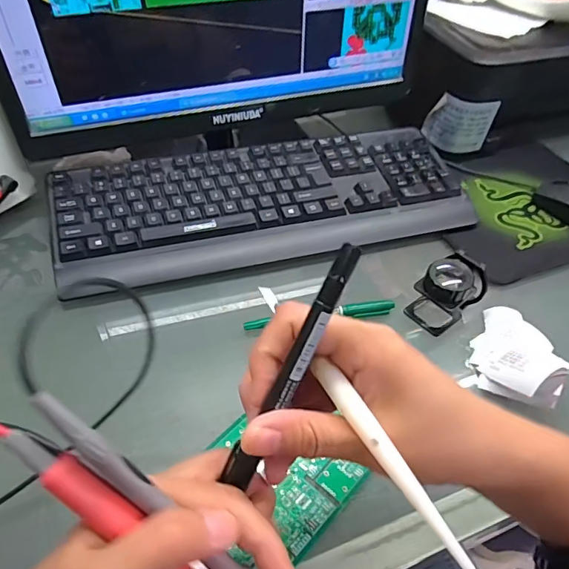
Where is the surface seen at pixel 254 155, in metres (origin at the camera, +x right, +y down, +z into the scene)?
(-0.035, -0.139, 0.523)

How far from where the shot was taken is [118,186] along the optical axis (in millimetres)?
469

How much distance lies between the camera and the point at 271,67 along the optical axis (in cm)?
87.1

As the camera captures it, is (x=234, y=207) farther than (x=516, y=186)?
No

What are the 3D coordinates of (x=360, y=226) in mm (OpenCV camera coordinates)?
(79, -56, 484)

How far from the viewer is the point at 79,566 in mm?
137

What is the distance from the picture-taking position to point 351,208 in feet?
1.62

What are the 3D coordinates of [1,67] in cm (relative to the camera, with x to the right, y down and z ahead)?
(-24.8, -18.5, 41.3)

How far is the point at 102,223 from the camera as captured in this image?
43.6 centimetres

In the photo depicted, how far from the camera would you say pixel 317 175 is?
1.682 feet

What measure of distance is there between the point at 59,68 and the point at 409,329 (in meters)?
0.71

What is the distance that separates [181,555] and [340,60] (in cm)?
52.7

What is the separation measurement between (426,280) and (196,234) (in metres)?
0.22

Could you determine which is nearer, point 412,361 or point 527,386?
point 412,361

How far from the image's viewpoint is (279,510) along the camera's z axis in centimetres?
28.2

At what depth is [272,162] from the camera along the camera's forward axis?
1.693 feet

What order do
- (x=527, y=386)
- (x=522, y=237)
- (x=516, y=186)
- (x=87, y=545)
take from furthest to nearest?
(x=516, y=186), (x=522, y=237), (x=527, y=386), (x=87, y=545)

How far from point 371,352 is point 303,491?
0.529 feet

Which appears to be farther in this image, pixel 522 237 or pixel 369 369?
pixel 522 237

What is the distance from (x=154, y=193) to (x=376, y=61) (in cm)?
29.3

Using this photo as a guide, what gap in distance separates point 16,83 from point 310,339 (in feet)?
1.32

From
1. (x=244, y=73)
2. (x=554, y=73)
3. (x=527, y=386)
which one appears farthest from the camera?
(x=244, y=73)

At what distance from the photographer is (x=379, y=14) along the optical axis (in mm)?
522
